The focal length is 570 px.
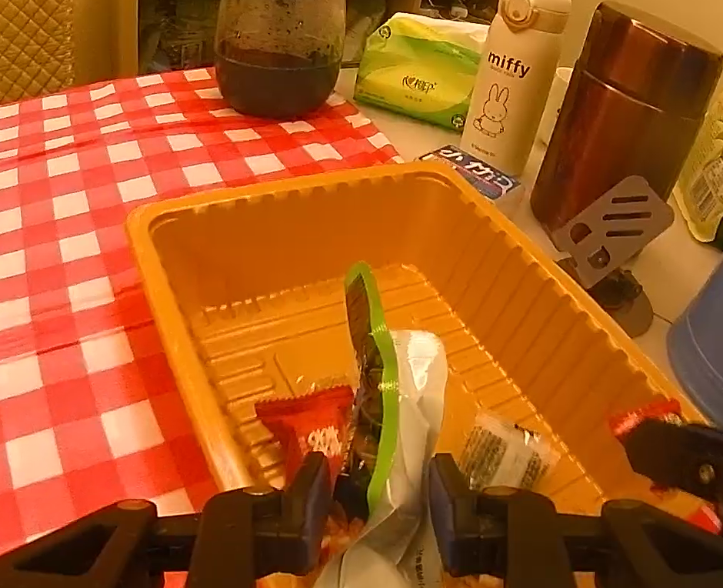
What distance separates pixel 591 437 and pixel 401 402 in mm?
186

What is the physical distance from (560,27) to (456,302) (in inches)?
10.37

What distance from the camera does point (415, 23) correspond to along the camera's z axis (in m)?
0.562

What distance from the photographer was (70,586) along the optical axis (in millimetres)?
63

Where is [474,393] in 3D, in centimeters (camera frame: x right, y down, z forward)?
(6.4, 5.6, 32.0)

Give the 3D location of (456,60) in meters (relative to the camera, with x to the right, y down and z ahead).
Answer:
(0.096, -0.243, 0.557)

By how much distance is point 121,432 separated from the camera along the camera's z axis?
10.50 inches

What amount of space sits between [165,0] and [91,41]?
0.199m

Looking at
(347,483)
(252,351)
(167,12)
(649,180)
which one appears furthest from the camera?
(167,12)

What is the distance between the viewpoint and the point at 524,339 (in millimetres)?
323

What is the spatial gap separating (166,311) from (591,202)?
13.24 inches

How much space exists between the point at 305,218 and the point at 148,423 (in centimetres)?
15.1

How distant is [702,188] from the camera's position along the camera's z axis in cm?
52.3

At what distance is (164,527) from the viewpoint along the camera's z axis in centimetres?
9.2

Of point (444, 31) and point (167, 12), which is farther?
point (167, 12)

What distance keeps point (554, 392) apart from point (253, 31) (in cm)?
39.8

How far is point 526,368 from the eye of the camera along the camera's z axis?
32.2 centimetres

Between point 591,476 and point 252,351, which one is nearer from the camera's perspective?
point 591,476

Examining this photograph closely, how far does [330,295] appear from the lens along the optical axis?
363mm

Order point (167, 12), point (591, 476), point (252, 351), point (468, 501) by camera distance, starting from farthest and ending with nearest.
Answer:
point (167, 12) > point (252, 351) > point (591, 476) > point (468, 501)

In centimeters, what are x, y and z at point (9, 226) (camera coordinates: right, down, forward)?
(-26.3, -5.3, 37.0)

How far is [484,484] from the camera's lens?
249mm

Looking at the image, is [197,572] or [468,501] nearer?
[197,572]
